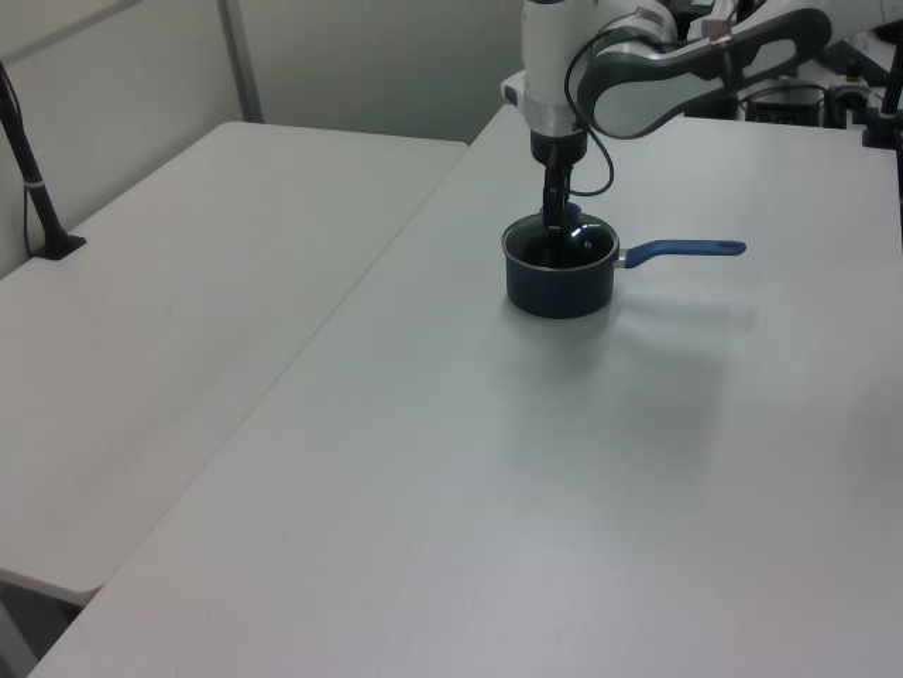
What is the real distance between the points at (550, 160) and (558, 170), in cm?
1.8
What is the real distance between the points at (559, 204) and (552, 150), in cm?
7.0
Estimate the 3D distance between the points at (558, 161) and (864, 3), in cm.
39.1
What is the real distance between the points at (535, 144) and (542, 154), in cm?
1.6
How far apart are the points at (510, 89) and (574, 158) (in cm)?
12.2
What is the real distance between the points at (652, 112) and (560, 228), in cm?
29.0
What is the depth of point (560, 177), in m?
1.131
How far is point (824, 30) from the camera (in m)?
0.853
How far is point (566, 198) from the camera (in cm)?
115.9
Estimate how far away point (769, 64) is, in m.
0.878
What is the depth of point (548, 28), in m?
0.966
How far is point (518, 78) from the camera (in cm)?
110.8
